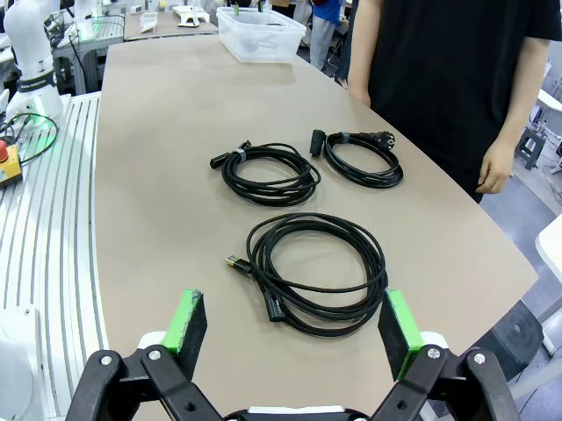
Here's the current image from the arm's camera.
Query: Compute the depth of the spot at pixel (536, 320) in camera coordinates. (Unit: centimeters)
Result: I'd say 89.3 cm.
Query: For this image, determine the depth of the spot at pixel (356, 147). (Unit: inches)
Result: Estimated at 22.2 in.
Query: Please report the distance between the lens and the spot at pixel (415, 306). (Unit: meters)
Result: 0.337 m from the camera.
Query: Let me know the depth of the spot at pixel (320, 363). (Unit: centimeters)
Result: Looks like 27.7 cm.
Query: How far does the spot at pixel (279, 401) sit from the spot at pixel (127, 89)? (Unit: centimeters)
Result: Around 68.6 cm.
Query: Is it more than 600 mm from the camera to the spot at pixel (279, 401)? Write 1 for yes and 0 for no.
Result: 0
